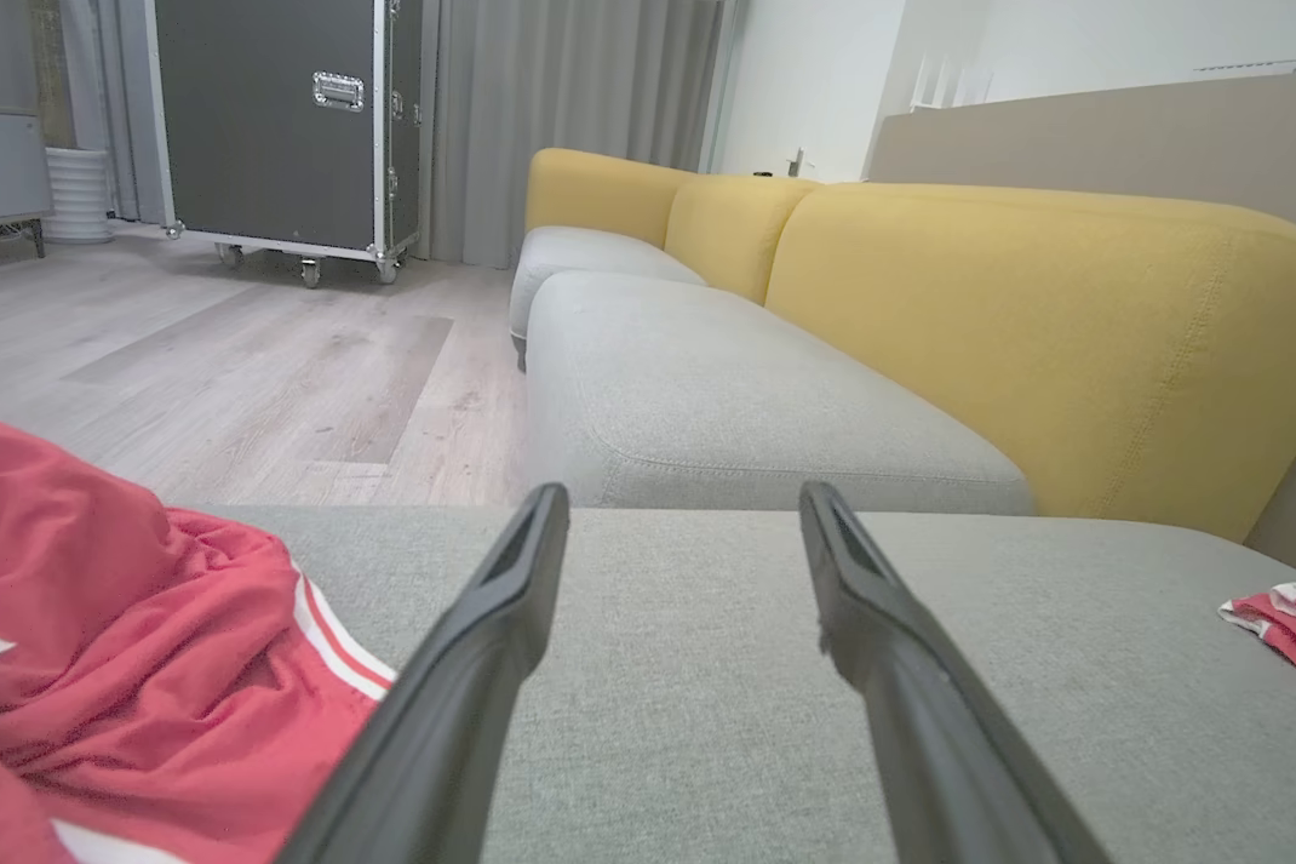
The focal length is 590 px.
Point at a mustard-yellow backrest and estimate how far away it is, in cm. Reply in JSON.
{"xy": [1123, 328], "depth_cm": 67.4}
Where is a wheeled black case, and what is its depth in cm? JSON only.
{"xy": [284, 96], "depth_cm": 194.1}
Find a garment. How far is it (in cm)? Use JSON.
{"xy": [143, 684], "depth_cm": 17.9}
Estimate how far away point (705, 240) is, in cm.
211.0
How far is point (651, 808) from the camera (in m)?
0.189
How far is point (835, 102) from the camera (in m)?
1.934
